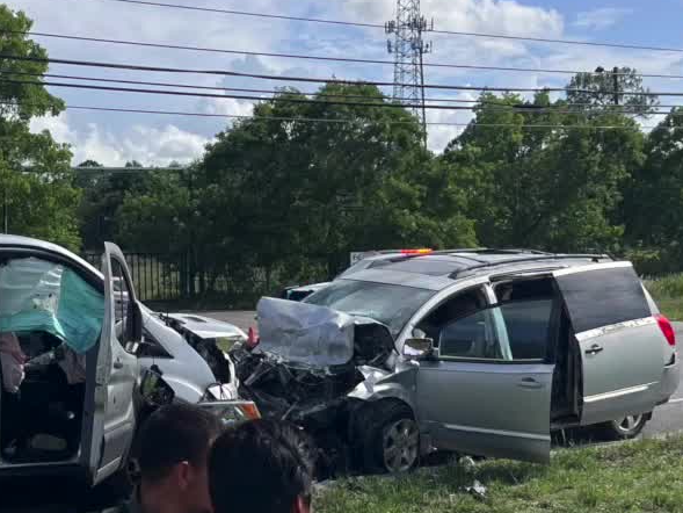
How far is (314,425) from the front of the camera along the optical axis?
9448 mm

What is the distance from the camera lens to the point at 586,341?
10564mm

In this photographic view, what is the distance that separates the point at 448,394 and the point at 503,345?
82 centimetres

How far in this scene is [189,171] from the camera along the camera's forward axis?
4199 cm

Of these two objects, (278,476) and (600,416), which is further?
(600,416)

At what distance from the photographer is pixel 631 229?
52.1 meters

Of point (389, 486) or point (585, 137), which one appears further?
point (585, 137)

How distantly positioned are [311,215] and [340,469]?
2838cm

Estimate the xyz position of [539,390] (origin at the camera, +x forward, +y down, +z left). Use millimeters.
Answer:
(9184, 1050, -1534)

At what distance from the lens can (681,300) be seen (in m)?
36.2

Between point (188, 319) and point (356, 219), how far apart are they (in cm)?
2519

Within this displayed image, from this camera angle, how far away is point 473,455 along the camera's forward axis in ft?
32.3

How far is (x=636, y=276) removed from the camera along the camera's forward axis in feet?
38.6

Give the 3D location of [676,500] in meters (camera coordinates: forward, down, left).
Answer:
(8.46, 1.74, -2.36)

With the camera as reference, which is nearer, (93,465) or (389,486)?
(93,465)

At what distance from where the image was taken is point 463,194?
39.6 meters

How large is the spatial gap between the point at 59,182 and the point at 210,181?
7.85 m

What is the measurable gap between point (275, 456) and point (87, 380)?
532 cm

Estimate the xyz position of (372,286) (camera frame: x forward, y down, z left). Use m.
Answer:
(10.89, 0.28, -0.29)

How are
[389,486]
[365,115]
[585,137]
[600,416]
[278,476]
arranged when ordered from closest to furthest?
1. [278,476]
2. [389,486]
3. [600,416]
4. [365,115]
5. [585,137]

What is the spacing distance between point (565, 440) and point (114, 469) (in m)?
5.26

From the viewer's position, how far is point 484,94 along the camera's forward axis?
4662 cm

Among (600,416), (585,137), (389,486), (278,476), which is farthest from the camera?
(585,137)
